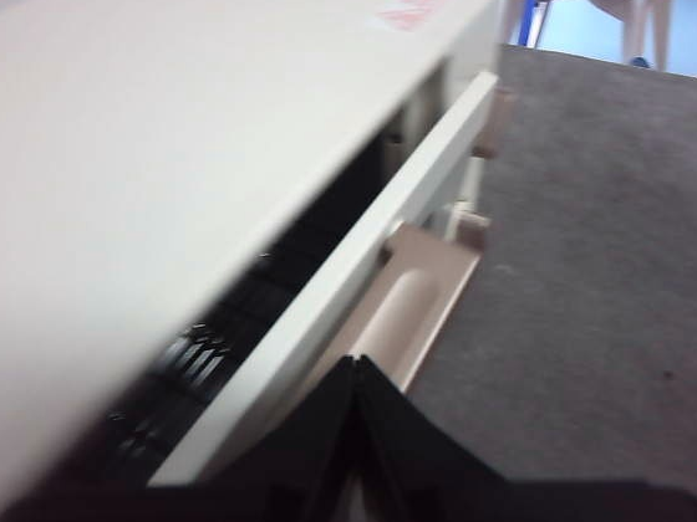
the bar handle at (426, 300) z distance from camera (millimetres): 150
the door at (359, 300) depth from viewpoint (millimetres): 159
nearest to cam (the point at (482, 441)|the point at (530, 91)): point at (482, 441)
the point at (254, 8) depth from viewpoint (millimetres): 248
